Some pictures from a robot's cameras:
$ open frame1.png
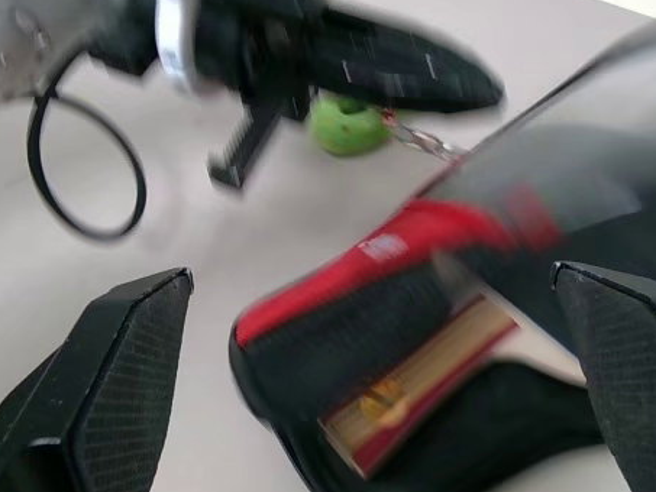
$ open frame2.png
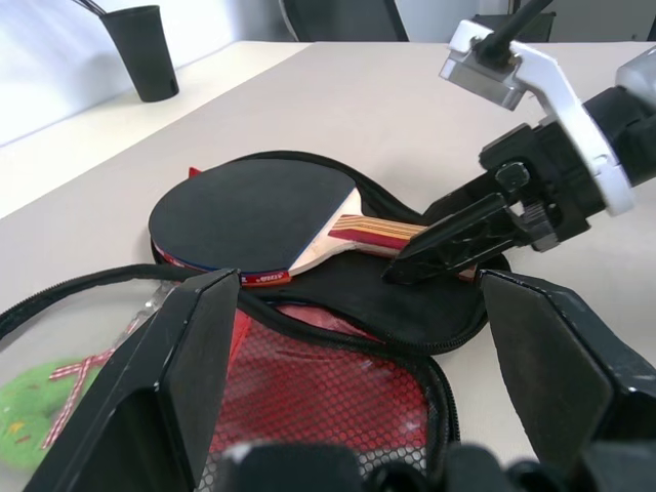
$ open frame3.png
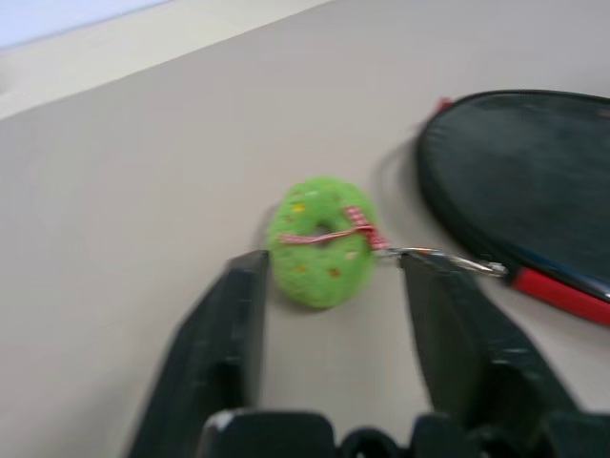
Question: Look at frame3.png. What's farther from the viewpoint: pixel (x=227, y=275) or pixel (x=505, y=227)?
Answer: Pixel (x=505, y=227).

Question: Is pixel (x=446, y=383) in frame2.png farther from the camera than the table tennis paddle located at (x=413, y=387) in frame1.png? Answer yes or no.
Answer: No.

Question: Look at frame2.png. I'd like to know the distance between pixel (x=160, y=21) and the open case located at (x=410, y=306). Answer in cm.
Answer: 54.8 cm.

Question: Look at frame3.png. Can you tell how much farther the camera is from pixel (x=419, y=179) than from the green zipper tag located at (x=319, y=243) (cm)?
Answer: 5.0 cm.

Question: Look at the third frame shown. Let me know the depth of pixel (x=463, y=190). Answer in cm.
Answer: 19.8 cm.

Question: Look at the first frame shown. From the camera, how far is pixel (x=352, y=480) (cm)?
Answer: 22.7 cm.

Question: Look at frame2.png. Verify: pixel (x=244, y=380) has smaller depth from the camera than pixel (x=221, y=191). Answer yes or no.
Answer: Yes.

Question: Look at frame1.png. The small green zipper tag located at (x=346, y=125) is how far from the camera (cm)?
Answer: 34.1 cm.

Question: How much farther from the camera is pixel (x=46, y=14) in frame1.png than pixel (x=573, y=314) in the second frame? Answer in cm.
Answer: 13.4 cm.

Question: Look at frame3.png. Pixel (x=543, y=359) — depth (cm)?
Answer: 6.8 cm.

